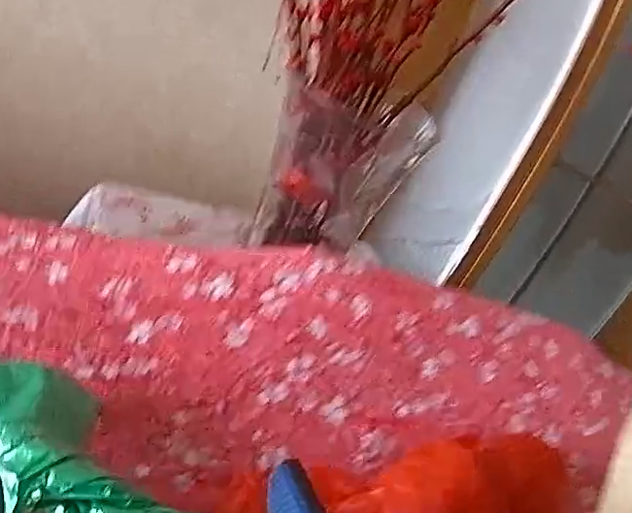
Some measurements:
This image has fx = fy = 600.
The point at (x=182, y=353) lies at roughly 22 centimeters from the camera.
Seen from the camera, of the point at (x=167, y=458) and the point at (x=405, y=233) the further one is the point at (x=405, y=233).
The point at (x=620, y=304) sits 174 centimeters from the camera.
A string stretched from the point at (x=487, y=131) to the point at (x=549, y=82) would measure 13 centimeters.
The point at (x=549, y=82) sits 84 centimeters from the camera.
The estimated depth of the point at (x=448, y=353) from the camera is 28 centimeters.
